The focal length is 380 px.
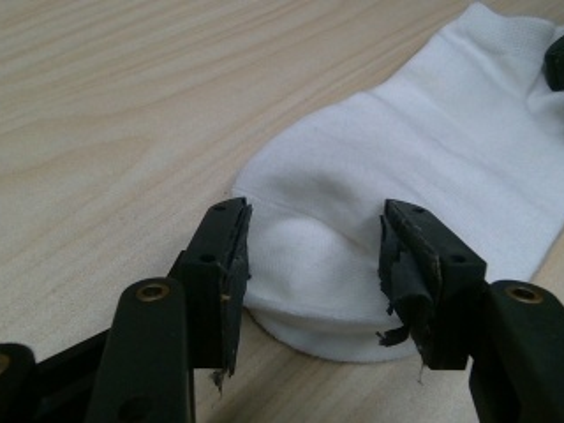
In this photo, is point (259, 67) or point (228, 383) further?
point (259, 67)

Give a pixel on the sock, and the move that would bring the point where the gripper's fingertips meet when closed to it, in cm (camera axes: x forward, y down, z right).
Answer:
(404,168), offset (0.3, -2.1, 2.7)

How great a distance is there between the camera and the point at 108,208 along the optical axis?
11.7cm

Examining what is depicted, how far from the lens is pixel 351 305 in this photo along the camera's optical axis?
0.091 m

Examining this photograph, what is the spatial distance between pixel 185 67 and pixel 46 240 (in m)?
0.082

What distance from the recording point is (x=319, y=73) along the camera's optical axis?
159mm

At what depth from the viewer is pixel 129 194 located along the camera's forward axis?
0.120 meters

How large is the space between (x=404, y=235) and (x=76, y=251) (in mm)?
89

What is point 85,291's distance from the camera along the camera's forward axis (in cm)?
10.4

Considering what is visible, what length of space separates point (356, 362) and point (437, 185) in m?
0.058

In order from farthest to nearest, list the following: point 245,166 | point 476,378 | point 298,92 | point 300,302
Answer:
point 298,92
point 245,166
point 300,302
point 476,378

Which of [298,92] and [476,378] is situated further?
[298,92]

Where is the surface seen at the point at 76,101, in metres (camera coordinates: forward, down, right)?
(0.135, -0.039, -0.073)

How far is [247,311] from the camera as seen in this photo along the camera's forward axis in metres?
0.093

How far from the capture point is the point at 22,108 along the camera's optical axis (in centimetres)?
13.1

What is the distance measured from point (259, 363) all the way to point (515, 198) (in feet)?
0.310

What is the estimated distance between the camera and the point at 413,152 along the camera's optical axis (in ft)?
0.406

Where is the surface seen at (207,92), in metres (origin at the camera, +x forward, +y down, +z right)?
(0.146, -0.045, -0.028)
